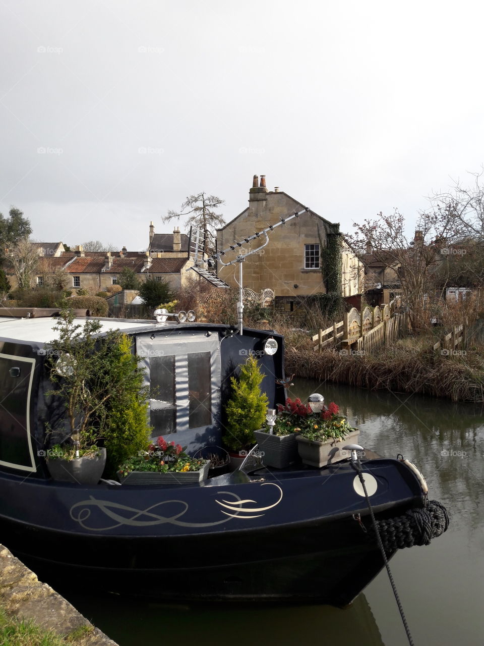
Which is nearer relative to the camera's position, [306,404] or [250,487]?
[250,487]

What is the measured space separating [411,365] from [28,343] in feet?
32.8

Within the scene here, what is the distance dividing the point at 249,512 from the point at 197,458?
156cm

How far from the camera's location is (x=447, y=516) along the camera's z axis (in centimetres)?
402

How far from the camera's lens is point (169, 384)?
205 inches

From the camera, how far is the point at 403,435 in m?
9.59

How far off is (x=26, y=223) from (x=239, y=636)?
40.7 m

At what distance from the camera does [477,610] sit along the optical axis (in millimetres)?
4480

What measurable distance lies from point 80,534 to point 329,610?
2290 millimetres

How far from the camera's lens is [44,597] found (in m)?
3.19

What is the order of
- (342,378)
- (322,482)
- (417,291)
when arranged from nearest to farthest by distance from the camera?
(322,482), (342,378), (417,291)

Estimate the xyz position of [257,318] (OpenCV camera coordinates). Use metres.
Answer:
(0.56, -0.15, 17.70)

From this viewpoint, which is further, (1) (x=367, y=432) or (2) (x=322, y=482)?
(1) (x=367, y=432)

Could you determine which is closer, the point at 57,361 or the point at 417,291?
the point at 57,361

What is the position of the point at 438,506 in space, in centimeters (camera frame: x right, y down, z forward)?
(158, 147, 403)

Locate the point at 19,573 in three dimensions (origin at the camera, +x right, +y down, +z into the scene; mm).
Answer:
(-1542, 1734, 3488)

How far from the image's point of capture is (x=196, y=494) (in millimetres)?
3992

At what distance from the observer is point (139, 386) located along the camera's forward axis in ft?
15.4

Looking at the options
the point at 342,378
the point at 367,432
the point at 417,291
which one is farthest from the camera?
the point at 417,291

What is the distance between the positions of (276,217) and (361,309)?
5.75 meters

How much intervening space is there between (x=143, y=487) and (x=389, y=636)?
2437 mm

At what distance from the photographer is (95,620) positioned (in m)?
4.36

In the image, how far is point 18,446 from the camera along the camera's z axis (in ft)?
15.4
